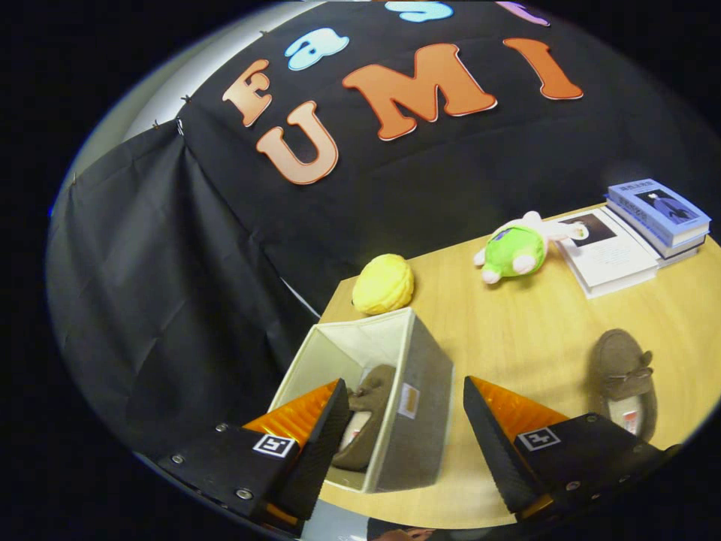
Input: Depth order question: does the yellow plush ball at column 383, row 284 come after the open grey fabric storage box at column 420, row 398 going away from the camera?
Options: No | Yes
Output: Yes
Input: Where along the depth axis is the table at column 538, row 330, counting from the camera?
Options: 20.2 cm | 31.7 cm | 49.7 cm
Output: 31.7 cm
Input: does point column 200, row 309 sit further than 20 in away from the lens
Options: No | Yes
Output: Yes
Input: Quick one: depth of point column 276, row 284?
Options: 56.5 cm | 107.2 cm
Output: 107.2 cm
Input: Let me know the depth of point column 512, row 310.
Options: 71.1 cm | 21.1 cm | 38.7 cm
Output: 38.7 cm
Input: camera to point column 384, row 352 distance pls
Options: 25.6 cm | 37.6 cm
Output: 37.6 cm
